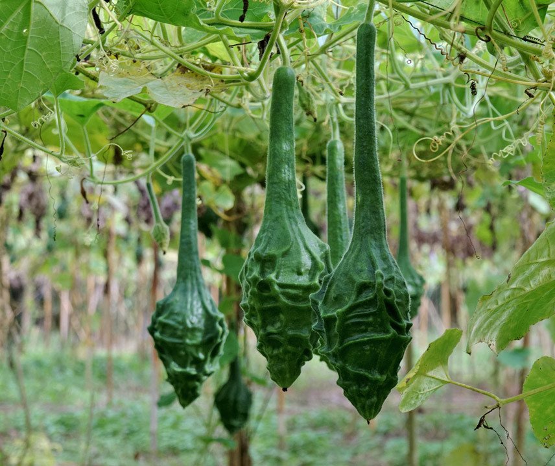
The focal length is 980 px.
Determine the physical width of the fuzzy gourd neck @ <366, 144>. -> The span of the fuzzy gourd neck @ <366, 144> from edge to edge is 17 mm.
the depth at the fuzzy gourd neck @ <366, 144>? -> The fuzzy gourd neck @ <366, 144> lies at roughly 755 mm from the camera.
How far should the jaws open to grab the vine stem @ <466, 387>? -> For the vine stem @ <466, 387>, the width is 3 mm.
